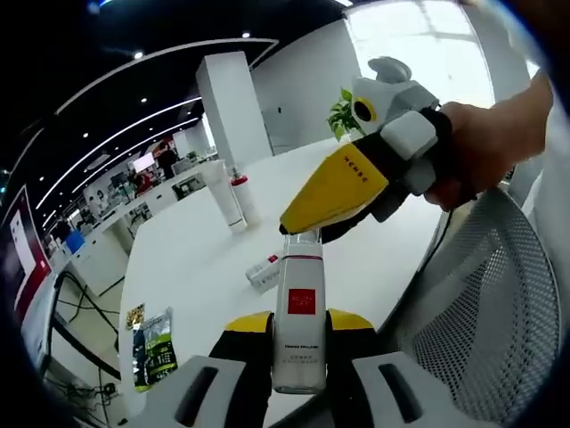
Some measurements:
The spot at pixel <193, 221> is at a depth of 62.9 centimeters.
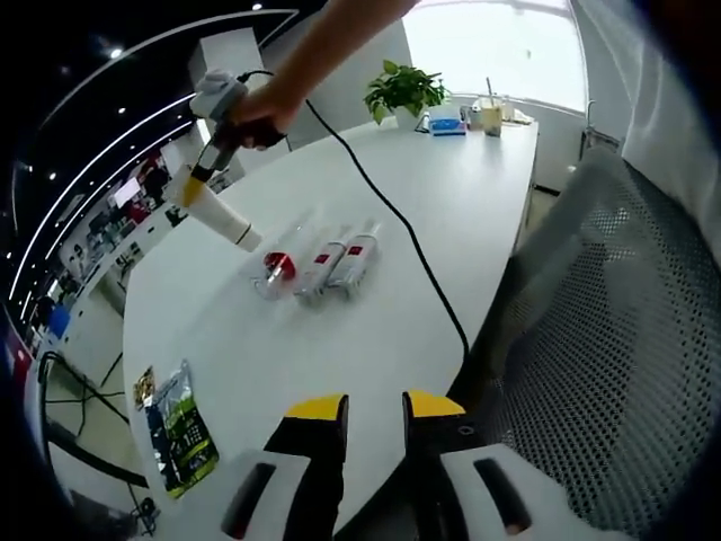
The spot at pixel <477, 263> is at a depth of 25.4 centimeters.
